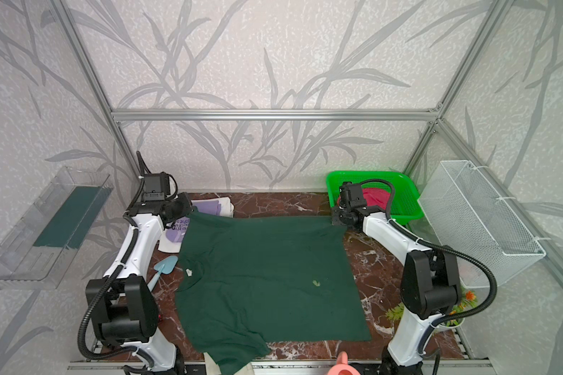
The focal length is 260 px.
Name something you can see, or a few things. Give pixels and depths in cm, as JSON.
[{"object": "dark green t-shirt", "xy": [233, 303], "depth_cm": 89.1}]
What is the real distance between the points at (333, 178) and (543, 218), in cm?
68.1
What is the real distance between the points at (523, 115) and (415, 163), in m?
0.442
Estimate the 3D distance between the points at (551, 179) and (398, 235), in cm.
40.4
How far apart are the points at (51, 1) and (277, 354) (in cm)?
116.6
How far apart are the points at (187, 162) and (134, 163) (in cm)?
21.8
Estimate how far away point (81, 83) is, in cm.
84.2
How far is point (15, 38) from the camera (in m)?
0.618
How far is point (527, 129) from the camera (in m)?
0.682
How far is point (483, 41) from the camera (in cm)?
77.9
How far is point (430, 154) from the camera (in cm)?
106.3
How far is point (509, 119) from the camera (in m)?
0.726
